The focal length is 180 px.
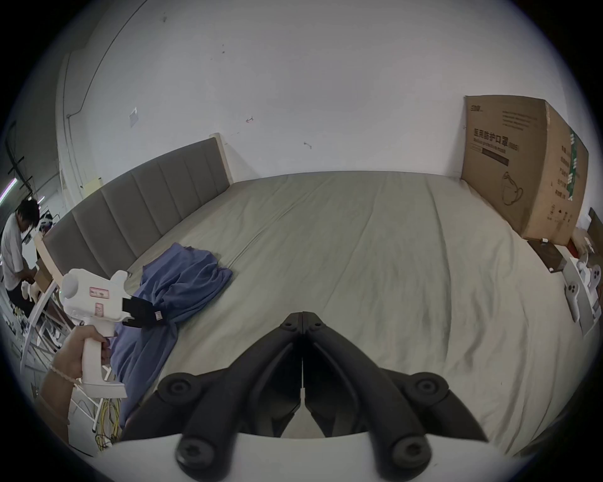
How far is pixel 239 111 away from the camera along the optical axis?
0.860 m

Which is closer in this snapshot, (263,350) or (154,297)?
(263,350)

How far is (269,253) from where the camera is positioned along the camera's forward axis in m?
0.435

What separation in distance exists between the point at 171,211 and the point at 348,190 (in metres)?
0.826

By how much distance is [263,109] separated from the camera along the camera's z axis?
82.8 cm

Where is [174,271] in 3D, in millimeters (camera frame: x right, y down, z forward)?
(-340, 80, 397)

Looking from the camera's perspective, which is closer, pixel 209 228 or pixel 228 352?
pixel 228 352

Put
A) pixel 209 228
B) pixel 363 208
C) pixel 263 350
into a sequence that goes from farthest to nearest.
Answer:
pixel 209 228 → pixel 363 208 → pixel 263 350

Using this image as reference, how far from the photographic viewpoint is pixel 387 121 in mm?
711

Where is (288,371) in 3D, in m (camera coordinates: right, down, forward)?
(-0.007, 0.065, 0.073)

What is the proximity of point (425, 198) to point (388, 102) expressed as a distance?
54.9cm

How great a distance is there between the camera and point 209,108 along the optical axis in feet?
2.838

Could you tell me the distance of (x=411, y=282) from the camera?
291 millimetres

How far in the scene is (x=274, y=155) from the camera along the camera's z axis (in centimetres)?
99.6

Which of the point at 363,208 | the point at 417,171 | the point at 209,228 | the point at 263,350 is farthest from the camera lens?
the point at 417,171

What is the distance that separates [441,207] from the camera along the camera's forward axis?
0.481 meters

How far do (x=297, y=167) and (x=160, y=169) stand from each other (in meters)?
0.755

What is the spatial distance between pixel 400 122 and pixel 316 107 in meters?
0.448

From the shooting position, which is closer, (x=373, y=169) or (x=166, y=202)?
(x=166, y=202)

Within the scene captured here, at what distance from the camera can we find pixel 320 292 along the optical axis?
316mm

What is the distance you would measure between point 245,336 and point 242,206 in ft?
1.872

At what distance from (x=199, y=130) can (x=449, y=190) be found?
1540mm

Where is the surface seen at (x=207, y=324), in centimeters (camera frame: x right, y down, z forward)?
(-17.9, 15.8, 28.7)
